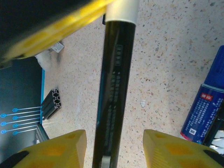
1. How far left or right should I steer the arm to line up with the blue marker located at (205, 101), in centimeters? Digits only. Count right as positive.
+7.5
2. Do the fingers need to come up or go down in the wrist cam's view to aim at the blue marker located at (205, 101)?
up
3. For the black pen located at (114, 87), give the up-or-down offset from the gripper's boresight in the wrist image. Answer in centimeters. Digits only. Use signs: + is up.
+4.5
